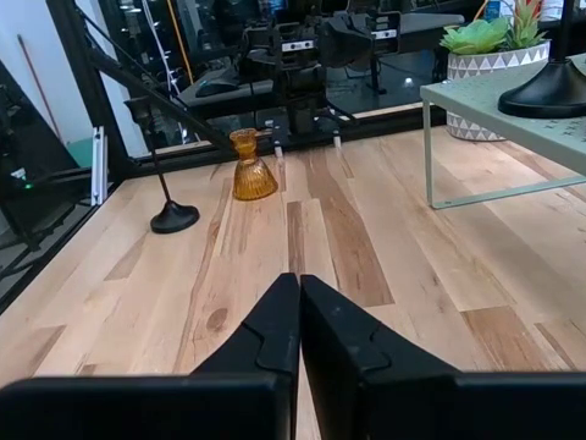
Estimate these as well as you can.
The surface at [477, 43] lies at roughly 59.8 centimeters from the camera.
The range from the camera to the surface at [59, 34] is 65.2 centimeters.
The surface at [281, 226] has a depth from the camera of 49.6 centimeters.
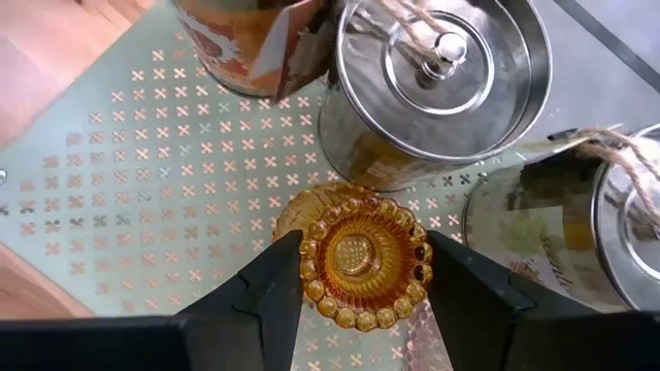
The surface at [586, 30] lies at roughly 41.6 centimeters from the camera.
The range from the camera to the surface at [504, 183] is 17.1 centimeters.
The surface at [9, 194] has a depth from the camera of 17.2 centimeters.
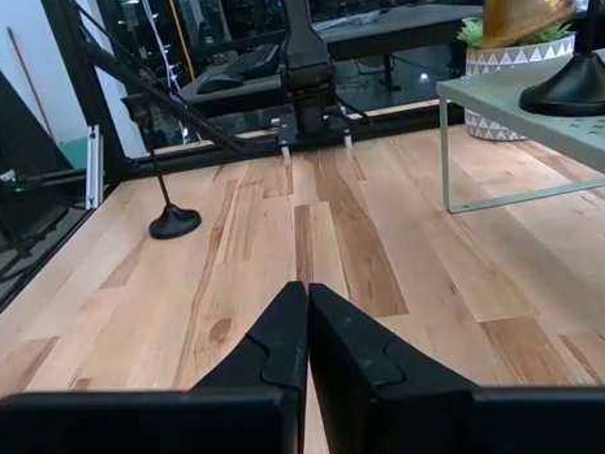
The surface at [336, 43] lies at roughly 101.9 centimeters from the camera.
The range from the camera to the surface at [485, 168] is 56.2 centimeters.
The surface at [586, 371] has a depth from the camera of 27.3 centimeters.
